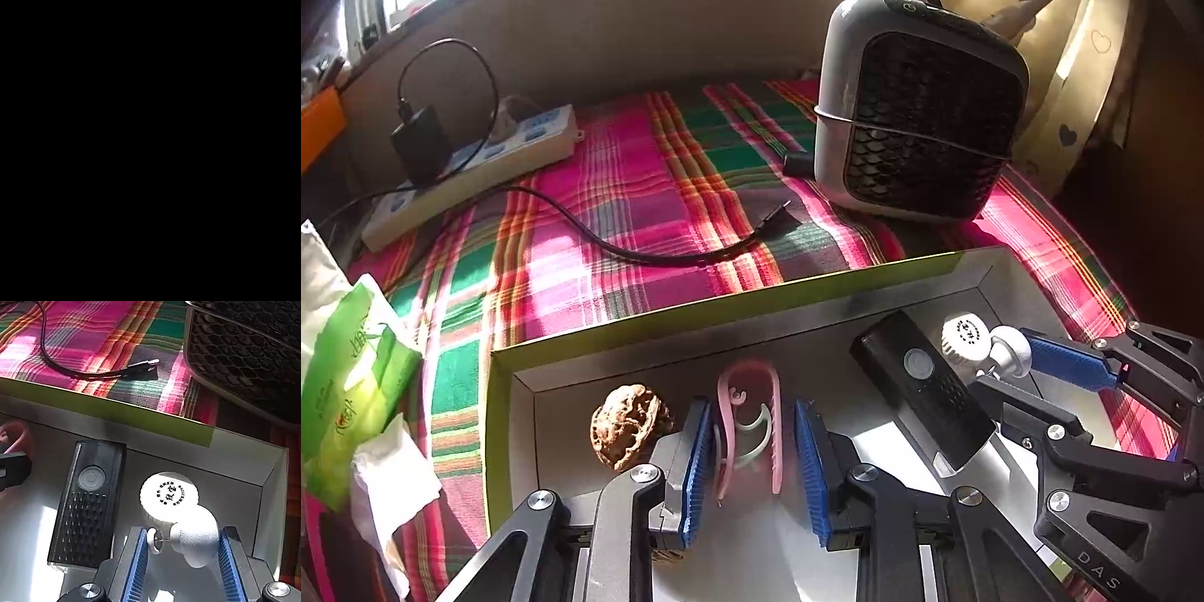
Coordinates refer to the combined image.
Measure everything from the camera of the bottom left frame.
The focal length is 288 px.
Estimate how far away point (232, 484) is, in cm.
15.6
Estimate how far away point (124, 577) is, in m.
0.083
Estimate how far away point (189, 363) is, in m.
0.184
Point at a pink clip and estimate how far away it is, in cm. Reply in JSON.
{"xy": [10, 435], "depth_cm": 14.5}
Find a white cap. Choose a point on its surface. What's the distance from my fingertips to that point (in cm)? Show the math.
Where the fingertips would meet: at (181, 542), depth: about 12.9 cm
White cap: at (169, 496), depth: about 13.0 cm
Forward = object depth - fingertip depth = 13.0 - 12.9 = 0.1 cm
Right of the fingertips: about -0.6 cm
Down from the fingertips: about -2.2 cm
Total distance = sqrt(forward^2 + right^2 + down^2) = sqrt(0.1^2 + (-0.6)^2 + (-2.2)^2) = 2.3 cm
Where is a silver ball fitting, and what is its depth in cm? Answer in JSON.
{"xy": [199, 535], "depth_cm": 11.0}
